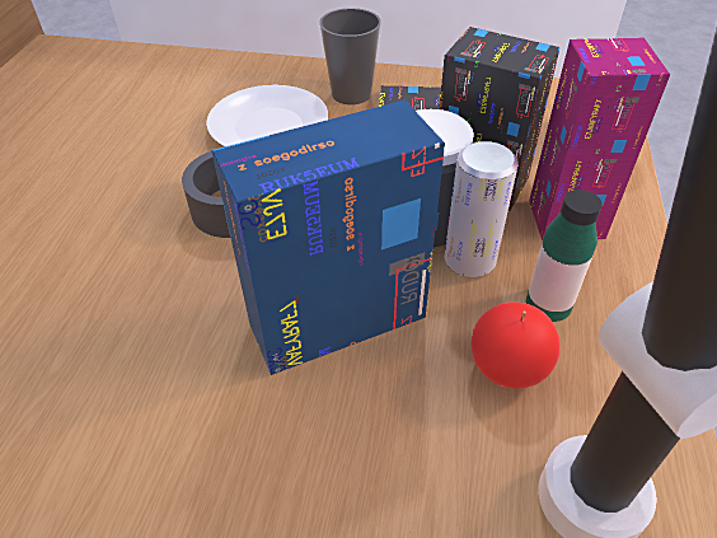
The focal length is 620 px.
<question>Please estimate how far the box at (598, 125) lies from point (393, 201). Answer in inches. Just the number.</question>
<answer>8.9</answer>
<question>The cup at (350, 52) vs the bottle at (565, 256): is the first one nearer the camera?</question>
<answer>no</answer>
<question>please estimate depth for the box at (598, 125)
Answer in inches. Just the number.</question>
<answer>21.9</answer>
<question>Does point (697, 131) or point (471, 55) sit farther from the camera?</question>
<answer>point (471, 55)</answer>
<question>Report the depth value at point (587, 154). Answer in inches. Just the number.</question>
<answer>22.8</answer>
<question>Point (69, 220) — depth, in inches? Just the number.</question>
<answer>27.2</answer>
<question>For this image, is point (393, 201) less than 9.5 in away from the camera?</question>
<answer>no</answer>
<question>Tell me how far into the scene point (304, 314) sits, measured from the camera. Answer in inches. Just the number.</question>
<answer>20.1</answer>
